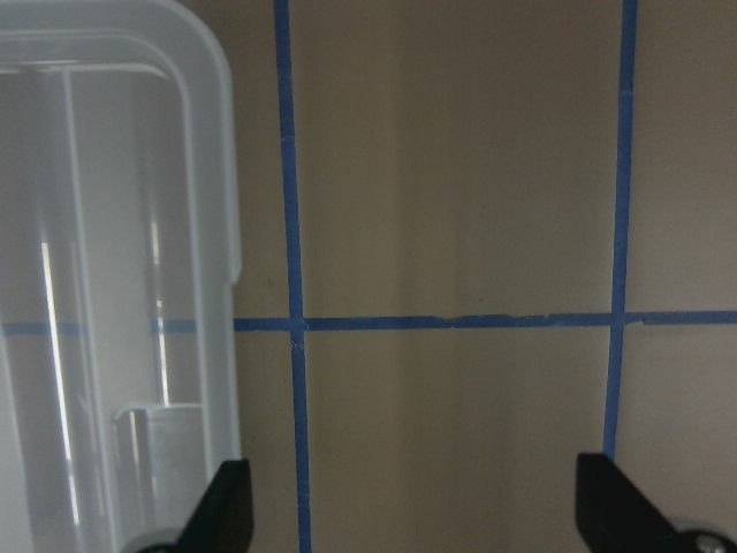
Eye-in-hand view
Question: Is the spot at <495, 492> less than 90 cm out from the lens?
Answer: Yep

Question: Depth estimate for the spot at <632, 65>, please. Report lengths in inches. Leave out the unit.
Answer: 14.2

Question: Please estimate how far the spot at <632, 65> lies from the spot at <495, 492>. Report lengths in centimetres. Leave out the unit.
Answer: 32.9

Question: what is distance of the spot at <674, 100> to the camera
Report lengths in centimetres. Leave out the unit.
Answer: 36.5

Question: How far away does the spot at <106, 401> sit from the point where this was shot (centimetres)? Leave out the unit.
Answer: 41.2

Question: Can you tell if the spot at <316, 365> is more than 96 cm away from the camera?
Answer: Nope

